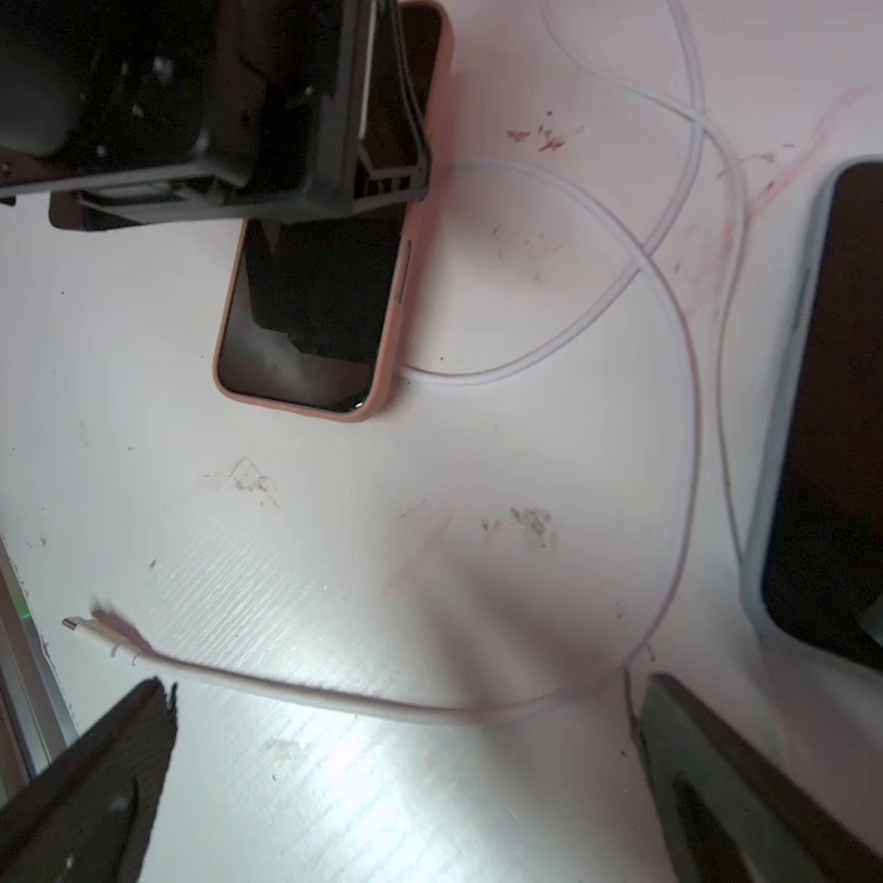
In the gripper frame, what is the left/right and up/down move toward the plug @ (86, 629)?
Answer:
It's 12.3cm to the left and 7.3cm down.
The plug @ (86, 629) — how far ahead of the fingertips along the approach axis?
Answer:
The plug @ (86, 629) is 8.3cm ahead.
